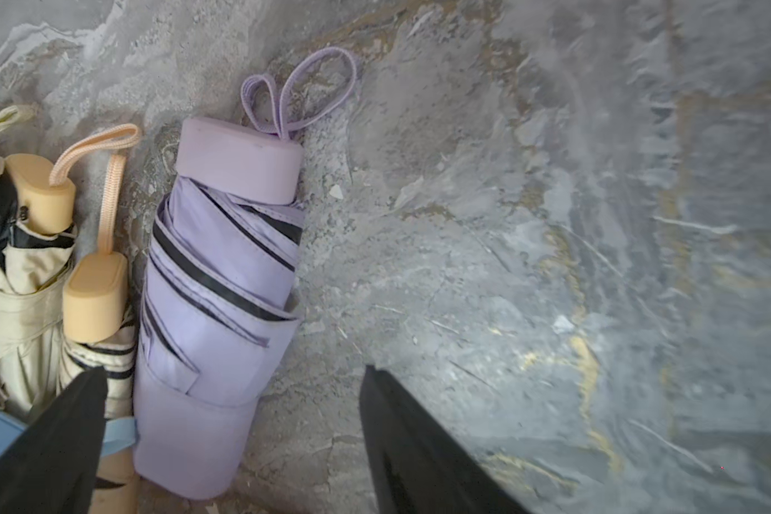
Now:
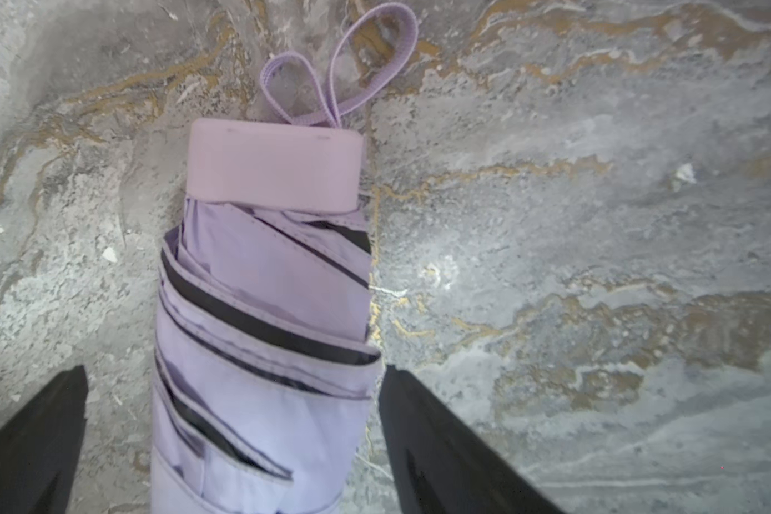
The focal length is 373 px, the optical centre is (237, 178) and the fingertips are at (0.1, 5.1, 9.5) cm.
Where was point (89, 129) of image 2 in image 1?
[318, 74]
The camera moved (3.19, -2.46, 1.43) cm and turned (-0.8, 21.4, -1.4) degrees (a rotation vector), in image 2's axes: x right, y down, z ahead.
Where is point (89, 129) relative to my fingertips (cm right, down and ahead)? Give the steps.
Same point in image 1: (318, 74)
Lens distortion: small
Corrected for the turn = (318, 74) rotated by (0.8, -21.4, 1.4) degrees = (180, 70)
Shift in x = 180 − 89 = 91 px
Pixels from centre = 180 − 237 = -57 px
Depth = (focal length × move right − pixels from centre × move ahead) ÷ shift = (373 × 3.19 − (-57) × 1.43) ÷ 91 = (1189.87 − (-81.51)) ÷ 91 = 1271.38 ÷ 91 = 14.0 cm
Right of the camera = (x − centre x) × depth ÷ focal length = (89 − 237) × 14.0 ÷ 373 = -5.6 cm
Down from the camera = (y − centre y) × depth ÷ focal length = (129 − 178) × 14.0 ÷ 373 = -1.8 cm
From the fingertips = (right, down, depth) − fingertips = (-5.6, -1.8, 14.0) − (0.1, 5.1, 9.5) = (-5.7, -6.9, 4.5) cm
Between the fingers? no
